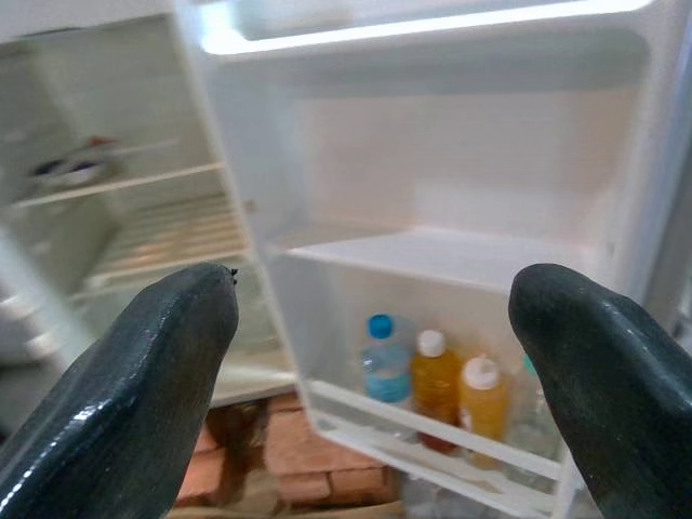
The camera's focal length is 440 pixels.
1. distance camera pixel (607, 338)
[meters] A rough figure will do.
Roughly 0.07 m.
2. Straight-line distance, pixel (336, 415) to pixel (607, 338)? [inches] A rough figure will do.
Roughly 24 in.
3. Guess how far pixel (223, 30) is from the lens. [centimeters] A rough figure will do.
Roughly 37 cm.
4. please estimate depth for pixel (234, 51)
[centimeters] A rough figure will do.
Roughly 36 cm.
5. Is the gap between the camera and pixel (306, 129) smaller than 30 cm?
No.
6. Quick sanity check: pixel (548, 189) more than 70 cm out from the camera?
No.
